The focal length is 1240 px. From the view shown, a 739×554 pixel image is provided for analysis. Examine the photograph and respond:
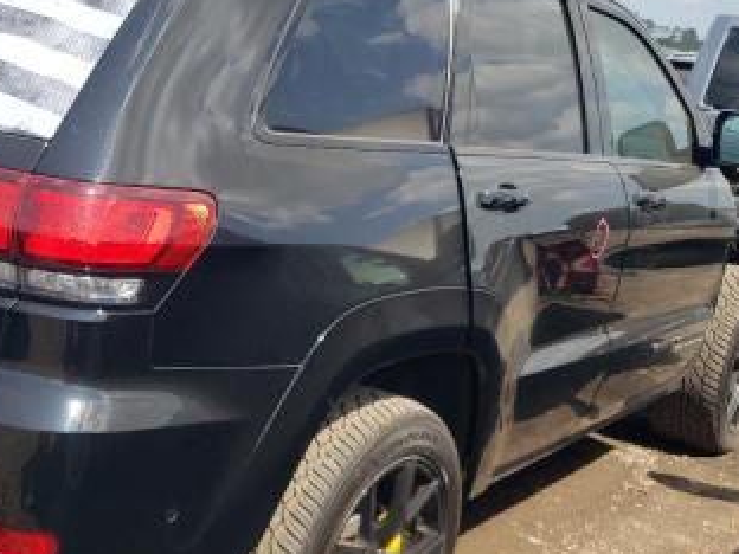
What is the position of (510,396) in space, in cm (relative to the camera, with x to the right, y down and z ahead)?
(36, 31, 330)

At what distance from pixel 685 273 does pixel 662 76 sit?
69 cm

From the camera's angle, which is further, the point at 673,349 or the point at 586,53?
the point at 673,349

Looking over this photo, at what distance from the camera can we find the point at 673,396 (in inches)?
208

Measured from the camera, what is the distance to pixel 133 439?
2110 millimetres

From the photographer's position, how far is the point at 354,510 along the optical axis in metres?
2.71

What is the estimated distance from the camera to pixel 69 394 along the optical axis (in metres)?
2.05

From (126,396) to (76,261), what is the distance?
0.25m

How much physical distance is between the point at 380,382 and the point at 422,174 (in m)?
0.50

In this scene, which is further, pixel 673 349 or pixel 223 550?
pixel 673 349

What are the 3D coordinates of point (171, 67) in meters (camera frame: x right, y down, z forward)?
(-0.36, -0.38, 2.22)

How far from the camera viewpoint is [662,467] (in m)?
5.30

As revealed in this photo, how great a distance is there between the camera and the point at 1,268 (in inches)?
80.2

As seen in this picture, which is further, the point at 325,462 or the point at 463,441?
the point at 463,441

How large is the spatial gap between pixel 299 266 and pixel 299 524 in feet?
1.82

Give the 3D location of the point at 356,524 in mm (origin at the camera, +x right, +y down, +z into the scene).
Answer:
(-30, 567, 2845)

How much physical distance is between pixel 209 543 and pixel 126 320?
504 millimetres

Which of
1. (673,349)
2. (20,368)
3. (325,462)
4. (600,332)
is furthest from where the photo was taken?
(673,349)

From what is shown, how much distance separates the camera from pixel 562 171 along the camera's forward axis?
11.4 feet

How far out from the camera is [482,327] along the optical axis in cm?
302

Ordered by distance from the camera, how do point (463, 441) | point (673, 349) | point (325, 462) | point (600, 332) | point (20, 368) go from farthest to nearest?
point (673, 349), point (600, 332), point (463, 441), point (325, 462), point (20, 368)

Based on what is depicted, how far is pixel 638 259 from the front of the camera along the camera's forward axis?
4.05 m

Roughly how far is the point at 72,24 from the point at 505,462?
6.12ft
